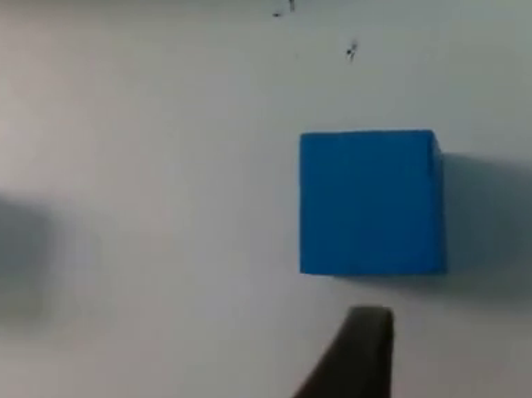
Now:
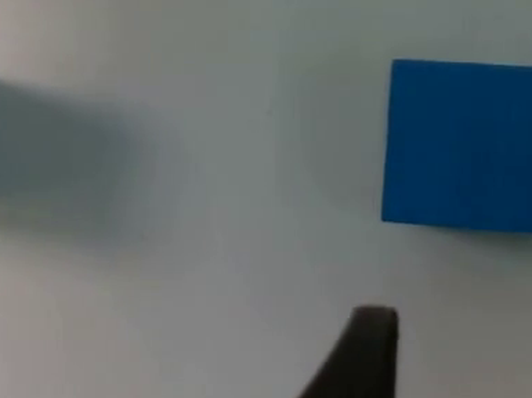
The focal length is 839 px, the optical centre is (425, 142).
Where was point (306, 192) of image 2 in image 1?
[238, 262]
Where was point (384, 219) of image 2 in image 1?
[302, 271]
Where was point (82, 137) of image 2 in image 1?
[34, 233]
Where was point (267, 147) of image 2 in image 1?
[202, 225]
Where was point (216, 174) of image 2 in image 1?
[157, 254]
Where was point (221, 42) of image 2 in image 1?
[156, 137]
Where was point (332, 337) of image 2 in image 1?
[270, 392]
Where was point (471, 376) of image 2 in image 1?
out of view
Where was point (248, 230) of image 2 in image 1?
[188, 301]
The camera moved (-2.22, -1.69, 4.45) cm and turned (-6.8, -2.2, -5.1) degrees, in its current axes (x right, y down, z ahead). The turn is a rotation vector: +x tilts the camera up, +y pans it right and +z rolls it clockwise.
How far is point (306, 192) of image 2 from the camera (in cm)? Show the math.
Match in image 1: (238, 262)
Lens distortion: small
With the camera's turn undone = (238, 262) rotated by (6.8, 2.2, 5.1) degrees = (268, 146)
Shift in y = 146 - 192 = -46 px
Pixels from centre = 146 - 142 = 4 px
Depth = (focal length · move down - pixels from centre · move ahead) / shift = (839 · (-1.69) - 4 · 4.45) / (-46) = (-1417.91 - 17.8) / (-46) = -1435.71 / (-46) = 31.2 cm
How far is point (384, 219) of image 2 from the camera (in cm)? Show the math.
Match in image 1: (302, 271)
Lens distortion: small
With the camera's turn undone = (302, 271) rotated by (6.8, 2.2, 5.1) degrees = (329, 160)
Shift in y = 160 - 219 = -59 px
Pixels from centre = 160 - 142 = 18 px
Depth = (focal length · move down - pixels from centre · move ahead) / shift = (839 · (-1.69) - 18 · 4.45) / (-59) = (-1417.91 - 80.1) / (-59) = -1498.01 / (-59) = 25.4 cm
